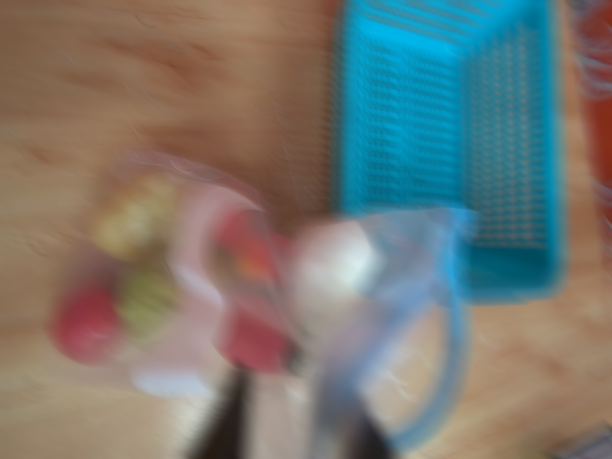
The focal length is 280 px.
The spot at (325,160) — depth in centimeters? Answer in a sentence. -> The camera is 35.0 cm from the spot at (325,160).
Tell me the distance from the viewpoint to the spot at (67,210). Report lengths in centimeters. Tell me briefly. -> Maybe 25.8 cm.
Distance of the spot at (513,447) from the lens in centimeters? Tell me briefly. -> Roughly 43.4 cm from the viewpoint.
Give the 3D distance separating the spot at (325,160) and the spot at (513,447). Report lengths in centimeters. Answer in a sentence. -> I get 47.9 cm.
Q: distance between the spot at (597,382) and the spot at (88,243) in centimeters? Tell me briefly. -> Around 77.2 cm, point to point.
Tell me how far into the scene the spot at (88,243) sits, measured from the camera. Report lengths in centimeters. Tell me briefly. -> 26.3 cm from the camera.
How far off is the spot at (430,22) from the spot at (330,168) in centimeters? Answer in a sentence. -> The distance is about 23.0 cm.
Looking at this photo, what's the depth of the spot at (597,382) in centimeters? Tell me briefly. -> Roughly 49.8 cm from the viewpoint.
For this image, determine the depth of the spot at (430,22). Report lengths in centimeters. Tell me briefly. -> Estimated at 36.9 cm.
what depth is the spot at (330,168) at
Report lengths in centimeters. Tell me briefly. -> Depth: 35.2 cm.
